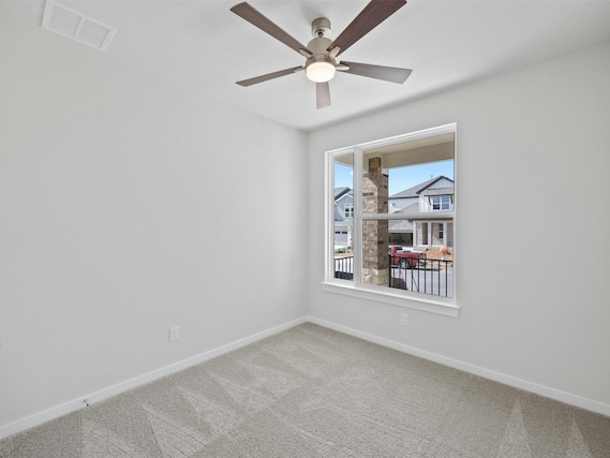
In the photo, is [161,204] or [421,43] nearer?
[421,43]

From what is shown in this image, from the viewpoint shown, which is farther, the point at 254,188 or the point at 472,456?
the point at 254,188

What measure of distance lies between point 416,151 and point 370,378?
7.64ft

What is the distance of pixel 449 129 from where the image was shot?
114 inches

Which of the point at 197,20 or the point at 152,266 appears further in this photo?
the point at 152,266

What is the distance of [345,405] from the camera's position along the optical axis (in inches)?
88.6

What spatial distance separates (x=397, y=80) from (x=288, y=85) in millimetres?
1062

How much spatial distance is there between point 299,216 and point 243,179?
98 cm

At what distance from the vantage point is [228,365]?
2.87 m

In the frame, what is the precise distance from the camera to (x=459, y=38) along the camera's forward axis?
6.65 ft

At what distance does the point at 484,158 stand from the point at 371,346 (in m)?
2.16

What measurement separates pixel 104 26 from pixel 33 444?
2.61m

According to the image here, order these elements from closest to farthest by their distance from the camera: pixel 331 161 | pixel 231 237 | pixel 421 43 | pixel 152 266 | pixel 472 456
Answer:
pixel 472 456 → pixel 421 43 → pixel 152 266 → pixel 231 237 → pixel 331 161

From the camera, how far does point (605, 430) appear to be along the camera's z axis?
1941mm

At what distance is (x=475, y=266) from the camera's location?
269 cm

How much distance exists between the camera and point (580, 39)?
6.65 ft

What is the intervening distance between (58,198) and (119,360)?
1.30 m

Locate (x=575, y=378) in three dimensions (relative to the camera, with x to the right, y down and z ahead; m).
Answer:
(1.98, 1.09, 2.21)

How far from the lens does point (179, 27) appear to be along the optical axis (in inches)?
77.0

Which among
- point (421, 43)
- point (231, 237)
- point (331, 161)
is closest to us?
point (421, 43)

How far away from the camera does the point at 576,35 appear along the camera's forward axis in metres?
2.00

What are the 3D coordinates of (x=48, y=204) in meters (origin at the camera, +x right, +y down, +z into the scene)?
(-1.72, -0.17, 2.08)

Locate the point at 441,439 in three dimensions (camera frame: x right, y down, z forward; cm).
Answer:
(86, 132, 190)
